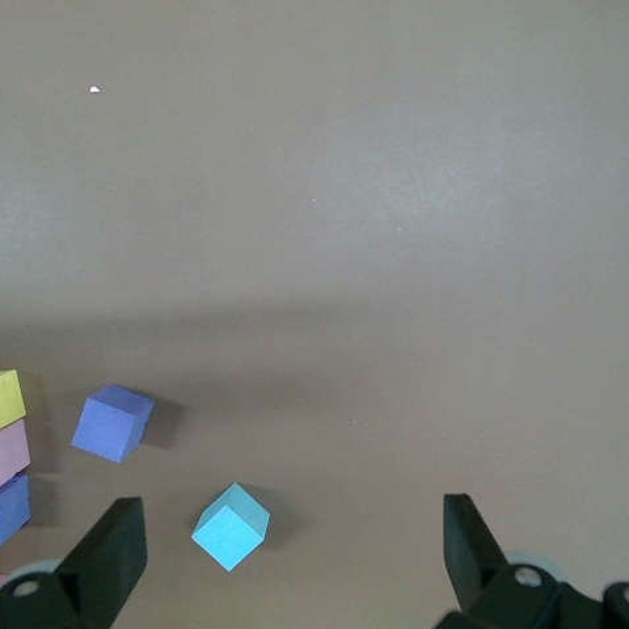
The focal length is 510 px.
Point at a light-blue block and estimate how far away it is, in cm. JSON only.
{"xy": [231, 530], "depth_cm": 57.6}
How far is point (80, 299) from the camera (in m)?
0.600
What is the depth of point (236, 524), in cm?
57.5
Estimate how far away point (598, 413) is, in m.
0.603
